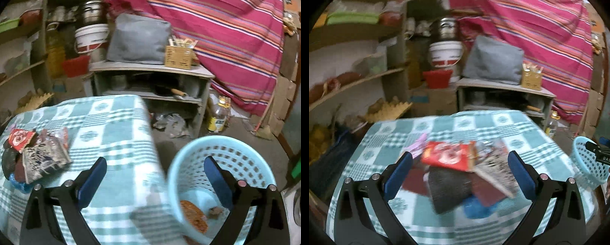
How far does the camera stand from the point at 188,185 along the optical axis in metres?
0.358

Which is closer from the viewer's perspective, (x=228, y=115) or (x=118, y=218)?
(x=118, y=218)

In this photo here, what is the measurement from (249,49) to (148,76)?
98.2 centimetres

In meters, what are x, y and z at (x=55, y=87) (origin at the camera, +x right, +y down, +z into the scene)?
(-0.696, -0.253, 0.703)

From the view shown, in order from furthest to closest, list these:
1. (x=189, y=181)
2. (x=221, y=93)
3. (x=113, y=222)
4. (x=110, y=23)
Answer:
(x=221, y=93) > (x=110, y=23) > (x=189, y=181) > (x=113, y=222)

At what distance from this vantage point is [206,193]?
36.5cm

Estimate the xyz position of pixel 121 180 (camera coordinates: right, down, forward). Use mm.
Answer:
(-53, 106, 206)

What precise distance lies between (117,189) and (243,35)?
1.309 meters

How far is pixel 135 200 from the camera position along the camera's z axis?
175 mm

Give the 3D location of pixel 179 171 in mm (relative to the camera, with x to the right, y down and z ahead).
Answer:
(52, 91, 214)

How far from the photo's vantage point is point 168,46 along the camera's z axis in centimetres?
62.4

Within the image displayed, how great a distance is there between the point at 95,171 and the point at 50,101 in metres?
0.943

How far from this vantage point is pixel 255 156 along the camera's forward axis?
8.77 inches

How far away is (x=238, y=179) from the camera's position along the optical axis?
264mm

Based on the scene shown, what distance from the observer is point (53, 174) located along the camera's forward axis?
0.197 metres

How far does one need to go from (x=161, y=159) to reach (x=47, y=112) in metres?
0.752

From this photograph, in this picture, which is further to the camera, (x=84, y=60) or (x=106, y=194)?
(x=84, y=60)

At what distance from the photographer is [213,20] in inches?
26.42

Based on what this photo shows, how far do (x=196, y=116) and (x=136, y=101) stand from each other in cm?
58.5

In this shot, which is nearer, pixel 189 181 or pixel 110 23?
pixel 189 181

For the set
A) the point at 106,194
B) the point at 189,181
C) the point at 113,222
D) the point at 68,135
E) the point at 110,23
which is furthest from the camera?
the point at 110,23

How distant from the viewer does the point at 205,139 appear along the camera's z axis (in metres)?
0.266

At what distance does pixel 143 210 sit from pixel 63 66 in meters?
0.966
